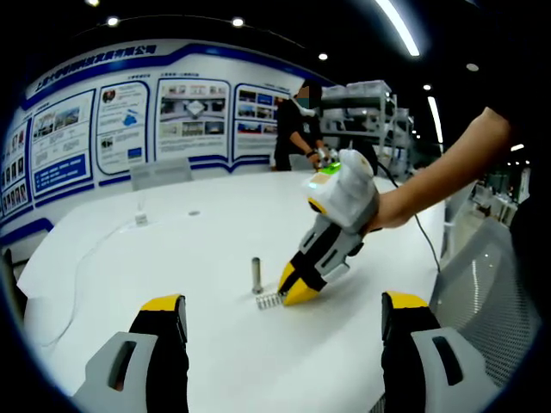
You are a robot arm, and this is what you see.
Which sits closer to the camera, point 257,255 or the spring at 269,300, in this frame?
spring at 269,300

Which sits closer to the camera, the pin at 256,276 or point 239,252, in this frame?
pin at 256,276

Which sits closer to the camera, point 265,210 or point 316,342, in this frame?
point 316,342

Which sits closer to the camera, point 364,234 or point 172,80, in this frame?
point 364,234

distance from camera to point 220,351? (Unit: inches) Round it.
6

